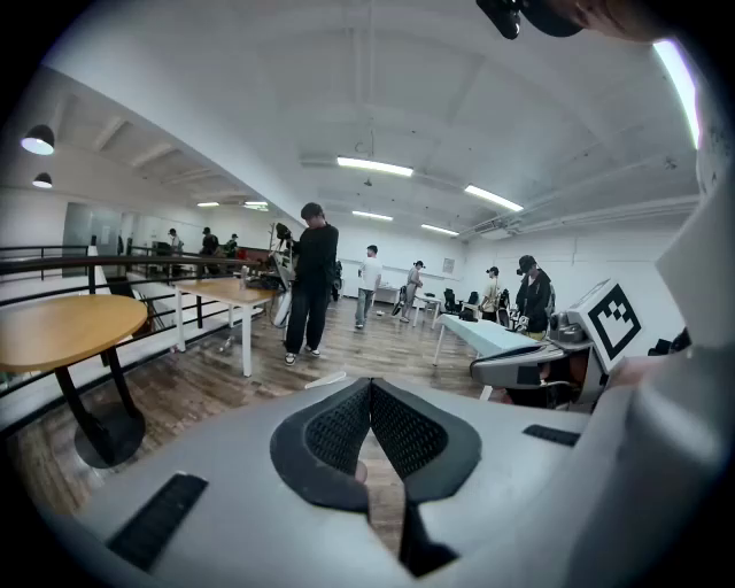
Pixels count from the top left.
distance from camera to the point at column 264, row 151:
2.1 meters
the point at column 269, row 295 distance from viewpoint:
1.6 meters
the point at column 355, row 347 → the point at column 269, row 295 length:
1.5 meters
depth of the point at column 366, row 230:
6.0 meters
the point at column 417, row 139 distance from lens:
2.4 meters
